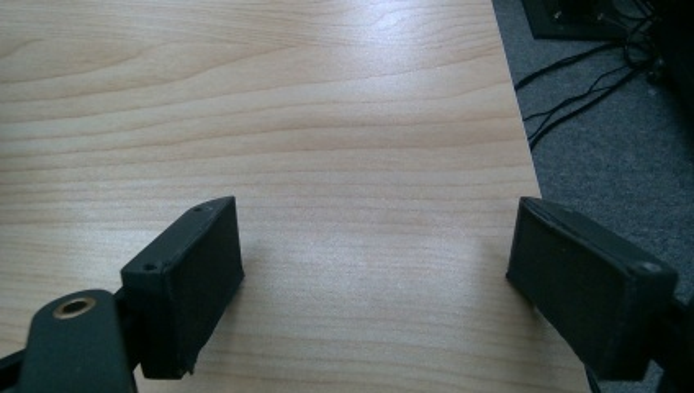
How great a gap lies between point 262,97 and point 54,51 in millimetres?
95

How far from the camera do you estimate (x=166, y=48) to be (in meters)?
0.15

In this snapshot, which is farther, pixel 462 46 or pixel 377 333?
pixel 462 46

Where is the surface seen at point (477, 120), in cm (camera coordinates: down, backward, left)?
(-2.8, -13.0, -4.8)

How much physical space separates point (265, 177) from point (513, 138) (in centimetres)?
8.8

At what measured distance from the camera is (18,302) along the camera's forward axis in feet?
0.33

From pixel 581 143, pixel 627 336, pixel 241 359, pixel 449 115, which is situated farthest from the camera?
pixel 581 143

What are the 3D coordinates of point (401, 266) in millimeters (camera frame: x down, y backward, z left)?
(21, -105, -16)

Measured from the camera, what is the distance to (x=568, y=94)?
1.10 meters

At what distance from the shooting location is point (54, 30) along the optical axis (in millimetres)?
156

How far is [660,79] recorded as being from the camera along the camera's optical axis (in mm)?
1119

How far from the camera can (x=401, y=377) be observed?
91mm

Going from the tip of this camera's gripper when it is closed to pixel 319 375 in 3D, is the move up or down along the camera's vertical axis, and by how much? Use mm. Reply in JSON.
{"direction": "down", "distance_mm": 40}

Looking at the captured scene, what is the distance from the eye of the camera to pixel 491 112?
13.2cm

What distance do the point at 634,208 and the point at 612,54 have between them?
590mm

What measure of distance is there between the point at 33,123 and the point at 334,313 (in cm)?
13.1

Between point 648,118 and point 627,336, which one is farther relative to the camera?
point 648,118

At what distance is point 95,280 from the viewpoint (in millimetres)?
102

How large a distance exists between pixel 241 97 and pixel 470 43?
98 millimetres

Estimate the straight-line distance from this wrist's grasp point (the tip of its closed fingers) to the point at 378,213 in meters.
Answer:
0.002

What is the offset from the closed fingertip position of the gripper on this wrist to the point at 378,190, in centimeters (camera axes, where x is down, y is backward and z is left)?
(-0.8, -0.4, -0.2)

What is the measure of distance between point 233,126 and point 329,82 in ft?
0.14

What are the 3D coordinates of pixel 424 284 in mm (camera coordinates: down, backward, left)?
(25, -102, -22)

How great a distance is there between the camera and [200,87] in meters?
0.14

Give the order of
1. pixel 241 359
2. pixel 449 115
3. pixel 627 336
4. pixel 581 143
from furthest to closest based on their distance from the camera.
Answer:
pixel 581 143 → pixel 449 115 → pixel 241 359 → pixel 627 336

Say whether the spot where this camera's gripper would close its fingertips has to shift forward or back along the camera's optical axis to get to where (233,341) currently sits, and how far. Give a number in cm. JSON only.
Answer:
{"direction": "back", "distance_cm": 1.8}

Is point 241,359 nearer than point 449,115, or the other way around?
point 241,359
